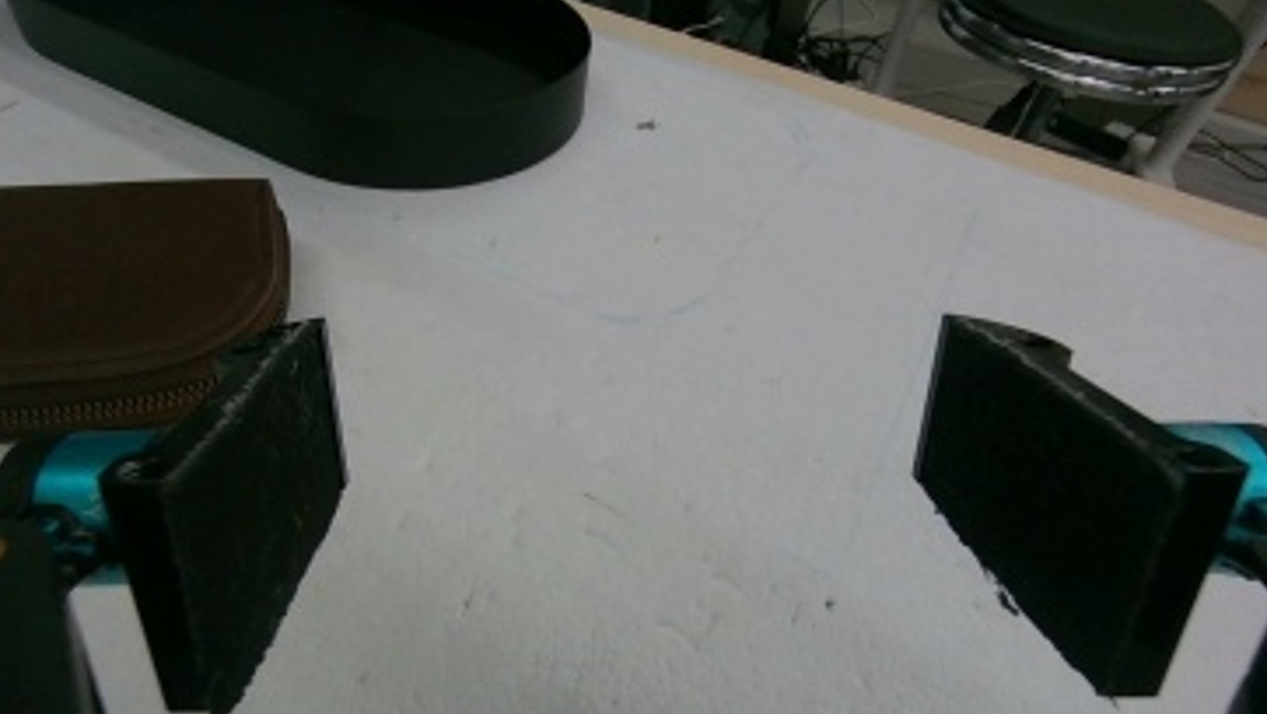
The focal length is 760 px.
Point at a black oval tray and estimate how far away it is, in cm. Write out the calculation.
Position in the image: (393, 82)
Endpoints: (110, 85), (582, 85)
Size in the image = 582 - 110 = 472 px
Physical size ~ 20.3 cm
Distance from the camera = focal length * physical size / size in the image = 760 * 20.3 / 472 = 32.7 cm
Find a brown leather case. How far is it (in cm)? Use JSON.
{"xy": [36, 316], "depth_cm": 18.8}
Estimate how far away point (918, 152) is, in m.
0.341
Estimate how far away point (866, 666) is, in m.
0.172
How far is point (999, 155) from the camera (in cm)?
34.6
